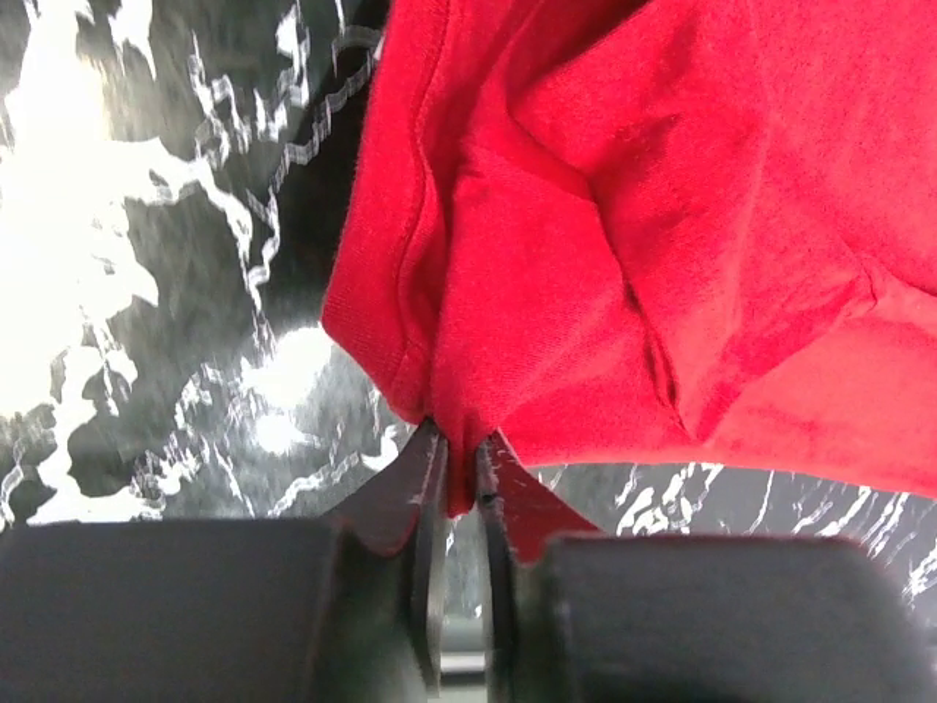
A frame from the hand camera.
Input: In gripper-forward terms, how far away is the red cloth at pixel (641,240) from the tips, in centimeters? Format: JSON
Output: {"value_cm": 7.6}
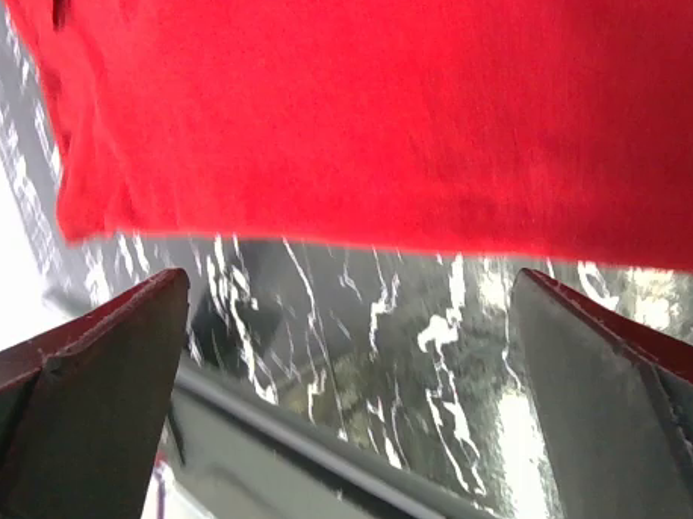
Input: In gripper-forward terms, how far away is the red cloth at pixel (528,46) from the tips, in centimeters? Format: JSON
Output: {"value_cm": 5.2}
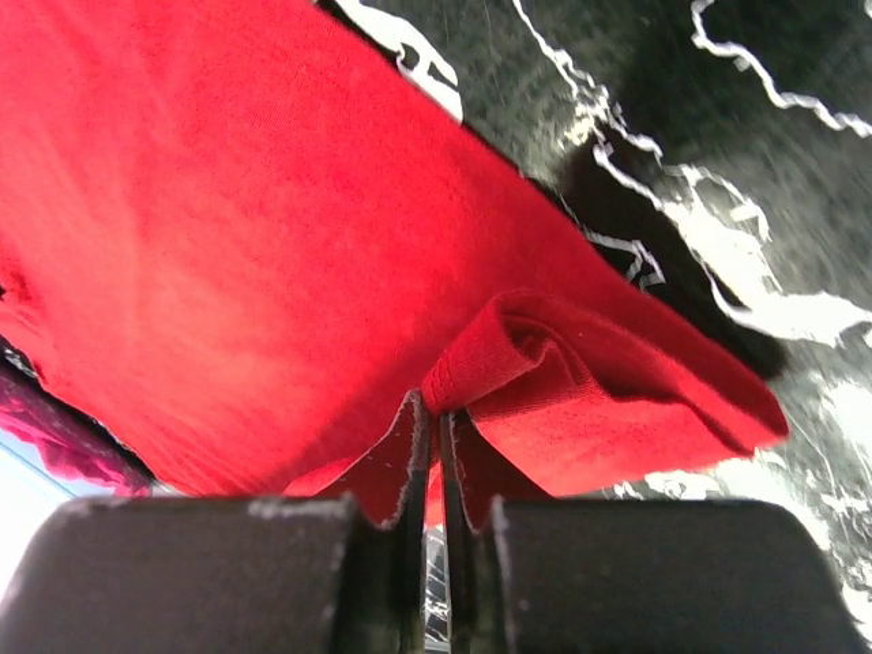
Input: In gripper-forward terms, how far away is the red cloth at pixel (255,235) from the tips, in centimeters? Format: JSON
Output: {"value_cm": 9.3}
